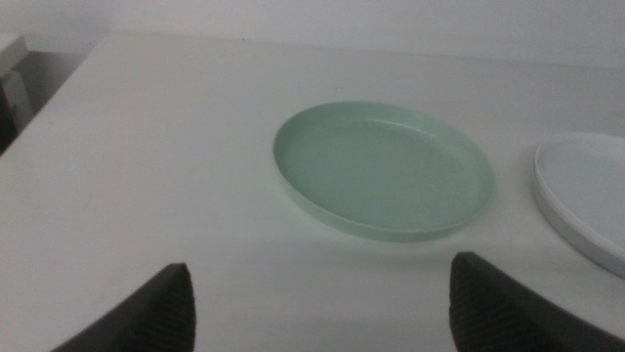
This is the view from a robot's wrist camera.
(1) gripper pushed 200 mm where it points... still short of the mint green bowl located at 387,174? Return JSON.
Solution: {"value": true}
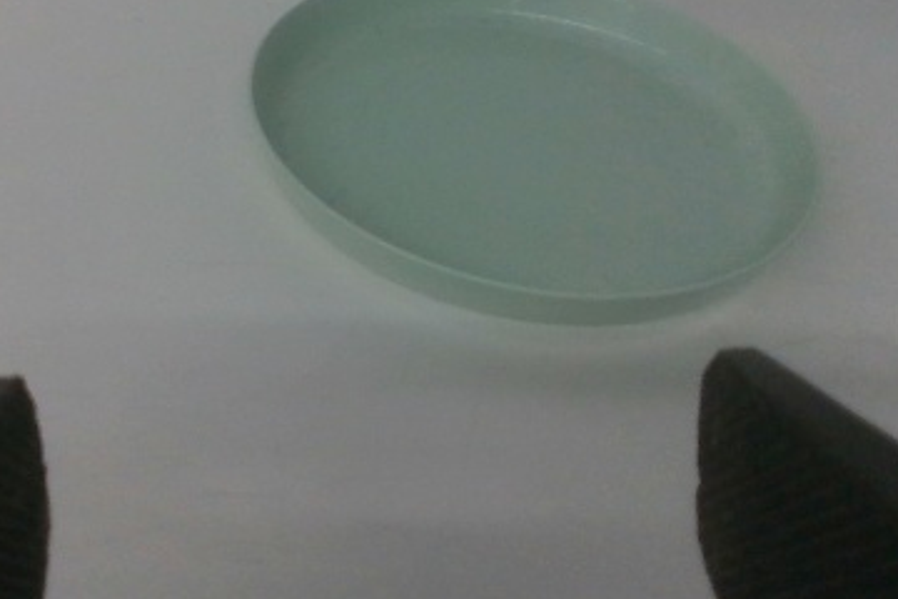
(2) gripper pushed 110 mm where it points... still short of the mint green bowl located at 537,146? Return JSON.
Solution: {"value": true}
